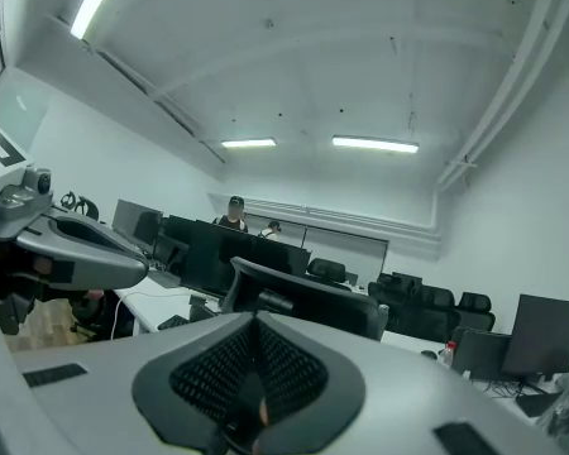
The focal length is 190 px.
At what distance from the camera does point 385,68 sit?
1.84 m

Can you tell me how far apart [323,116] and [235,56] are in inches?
68.25

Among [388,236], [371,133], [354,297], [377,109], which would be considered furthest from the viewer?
[388,236]

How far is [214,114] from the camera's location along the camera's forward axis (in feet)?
11.64

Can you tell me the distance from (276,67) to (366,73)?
4.003 ft

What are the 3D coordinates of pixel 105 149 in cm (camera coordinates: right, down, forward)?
(-320.1, -141.2, 243.0)

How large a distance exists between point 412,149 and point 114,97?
5139mm

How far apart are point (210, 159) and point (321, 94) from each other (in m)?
3.49

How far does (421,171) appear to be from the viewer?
3.49 meters

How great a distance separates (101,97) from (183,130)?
2.00 m

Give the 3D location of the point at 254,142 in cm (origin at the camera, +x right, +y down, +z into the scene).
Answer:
(-51.3, -154.3, 322.9)

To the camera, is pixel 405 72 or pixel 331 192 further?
pixel 331 192

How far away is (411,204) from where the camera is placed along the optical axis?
3.37 m

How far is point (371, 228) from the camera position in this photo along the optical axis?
11.686 feet

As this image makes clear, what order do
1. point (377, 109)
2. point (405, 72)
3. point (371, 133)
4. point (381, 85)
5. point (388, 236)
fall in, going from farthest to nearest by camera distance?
point (388, 236)
point (371, 133)
point (377, 109)
point (381, 85)
point (405, 72)

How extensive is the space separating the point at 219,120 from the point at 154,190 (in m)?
2.11

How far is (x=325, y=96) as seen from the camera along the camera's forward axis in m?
2.59

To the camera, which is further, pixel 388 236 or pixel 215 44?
pixel 388 236

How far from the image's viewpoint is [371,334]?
31.7 centimetres

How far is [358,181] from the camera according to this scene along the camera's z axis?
3798 mm

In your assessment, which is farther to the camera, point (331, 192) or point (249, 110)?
point (331, 192)

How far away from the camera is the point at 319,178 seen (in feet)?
13.56

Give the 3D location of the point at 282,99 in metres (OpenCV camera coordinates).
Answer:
(0.013, -2.139, 2.831)
